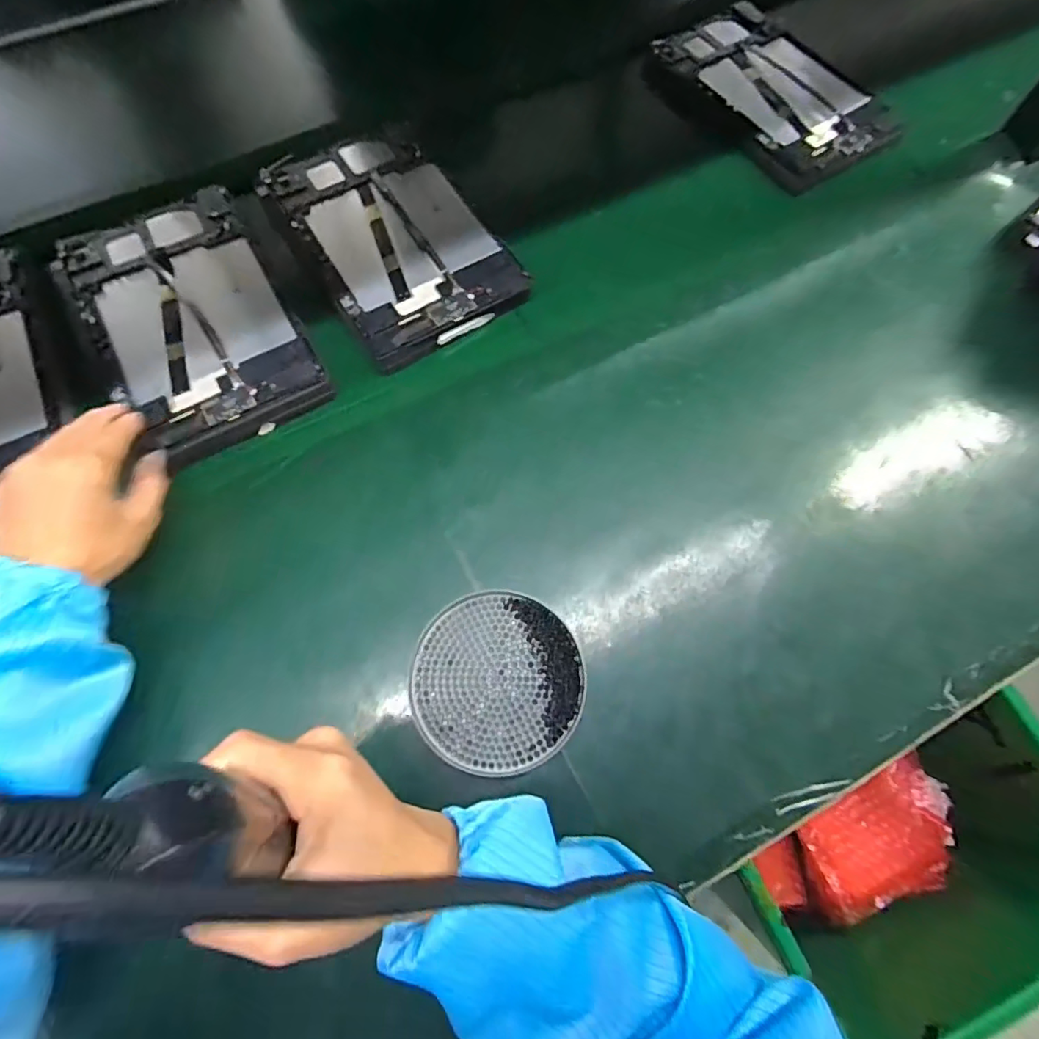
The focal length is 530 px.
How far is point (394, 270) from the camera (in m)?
0.464
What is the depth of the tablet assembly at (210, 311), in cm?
43.6
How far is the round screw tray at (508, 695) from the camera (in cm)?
35.6
